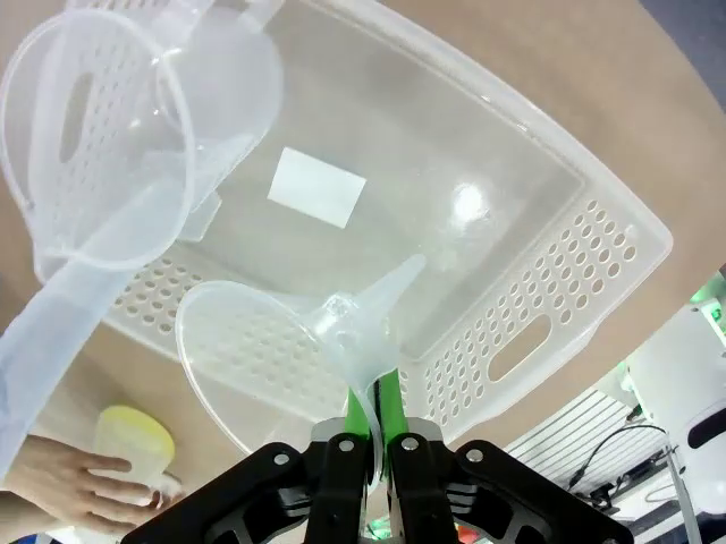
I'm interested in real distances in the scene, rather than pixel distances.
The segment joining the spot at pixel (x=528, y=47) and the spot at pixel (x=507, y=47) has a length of 1.1 cm.
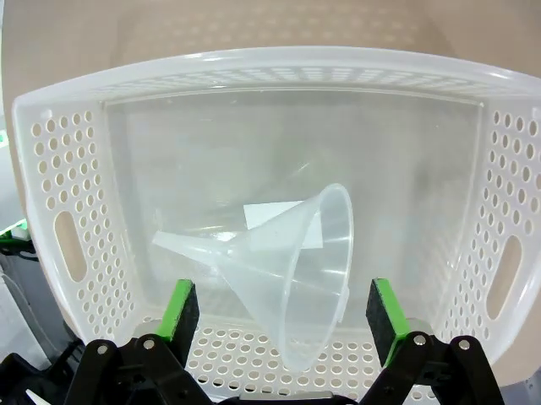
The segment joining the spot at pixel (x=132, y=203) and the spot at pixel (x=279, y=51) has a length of 17.4 cm.
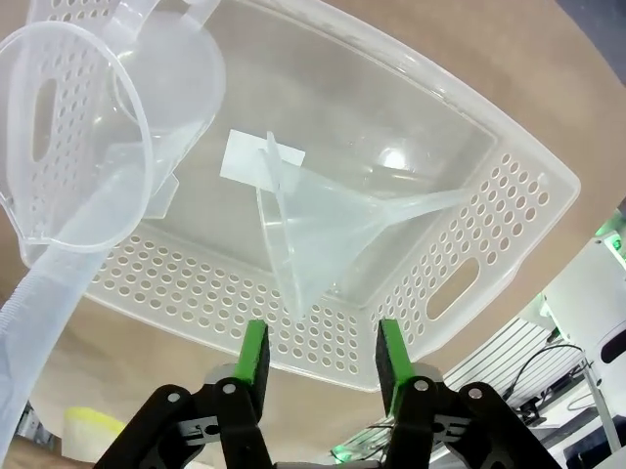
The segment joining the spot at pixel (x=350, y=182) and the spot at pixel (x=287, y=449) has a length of 50.6 cm.
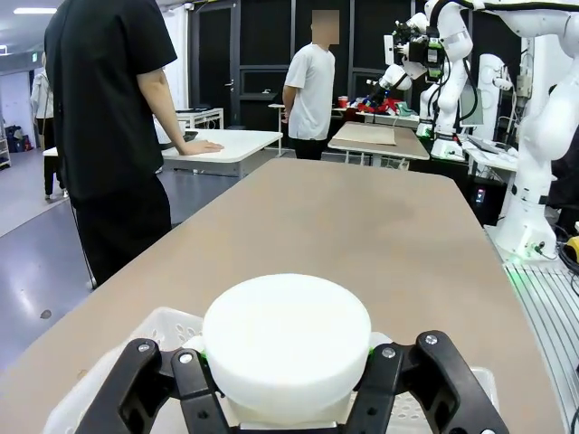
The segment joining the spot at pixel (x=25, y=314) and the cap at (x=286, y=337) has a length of 214.5 cm.
